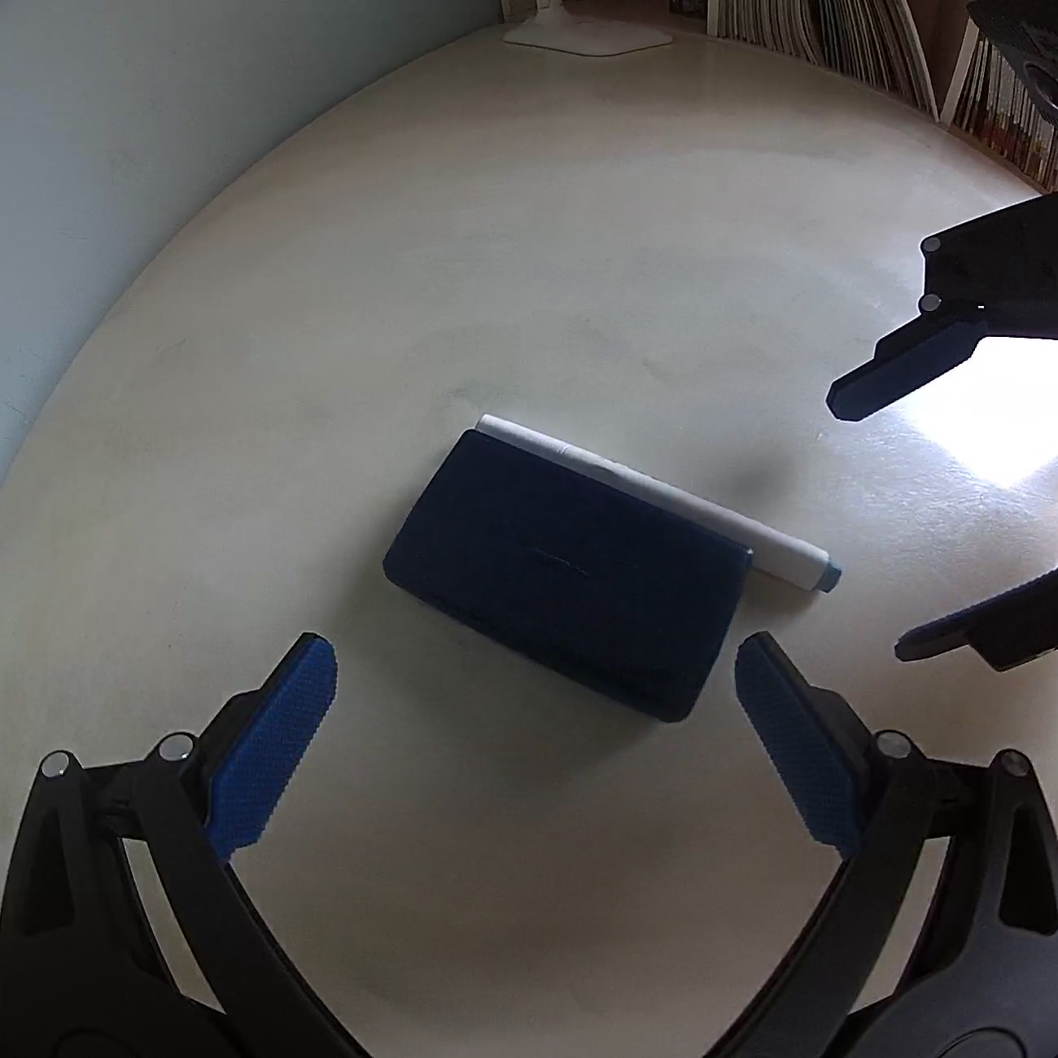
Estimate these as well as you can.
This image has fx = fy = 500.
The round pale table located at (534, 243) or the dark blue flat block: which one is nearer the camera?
dark blue flat block

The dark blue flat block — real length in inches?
3.4

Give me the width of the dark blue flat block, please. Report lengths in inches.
1.9

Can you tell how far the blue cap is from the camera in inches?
5.1

